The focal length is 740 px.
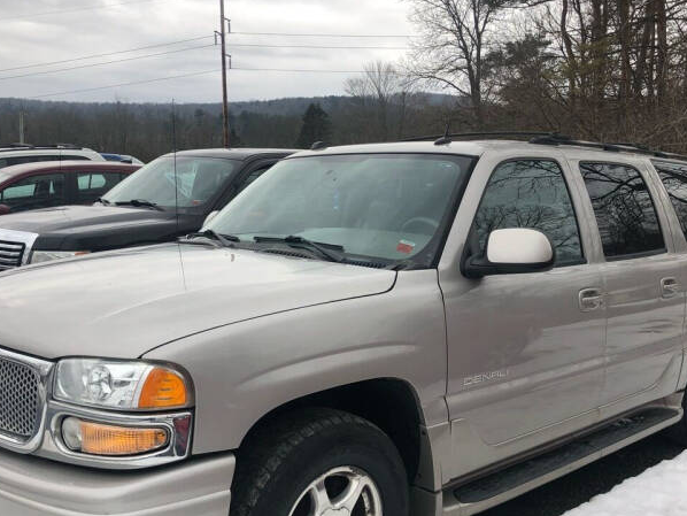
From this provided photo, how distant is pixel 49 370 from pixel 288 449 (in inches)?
30.6

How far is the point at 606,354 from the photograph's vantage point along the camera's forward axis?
371 cm

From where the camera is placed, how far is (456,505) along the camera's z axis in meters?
2.93

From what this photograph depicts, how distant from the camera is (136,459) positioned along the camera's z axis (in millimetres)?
2146

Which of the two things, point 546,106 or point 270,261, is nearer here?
point 270,261

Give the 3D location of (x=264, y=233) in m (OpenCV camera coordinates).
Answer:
(-0.38, -0.12, 3.63)

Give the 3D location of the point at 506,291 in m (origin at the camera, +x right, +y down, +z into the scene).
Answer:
(0.69, 0.14, 3.15)

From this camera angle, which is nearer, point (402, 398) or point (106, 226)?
point (402, 398)

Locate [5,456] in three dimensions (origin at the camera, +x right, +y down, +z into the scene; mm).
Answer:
(-1075, 632, 2346)

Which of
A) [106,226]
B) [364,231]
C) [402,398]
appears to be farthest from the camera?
[106,226]

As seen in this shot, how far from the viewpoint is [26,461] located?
2.29 meters

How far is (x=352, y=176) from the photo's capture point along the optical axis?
12.2 ft

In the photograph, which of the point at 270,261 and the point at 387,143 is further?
the point at 387,143

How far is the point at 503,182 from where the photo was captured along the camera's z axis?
3.45 meters

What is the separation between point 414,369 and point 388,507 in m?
0.51

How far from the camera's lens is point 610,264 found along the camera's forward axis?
3811 mm

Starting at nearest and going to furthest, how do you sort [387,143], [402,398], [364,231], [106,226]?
1. [402,398]
2. [364,231]
3. [387,143]
4. [106,226]

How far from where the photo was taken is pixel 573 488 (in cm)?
412

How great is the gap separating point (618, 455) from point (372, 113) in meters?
59.0

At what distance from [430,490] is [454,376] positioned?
455 millimetres

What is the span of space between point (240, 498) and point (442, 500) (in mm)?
973

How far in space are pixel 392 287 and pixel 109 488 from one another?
1238 millimetres

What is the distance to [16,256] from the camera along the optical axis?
6194 mm
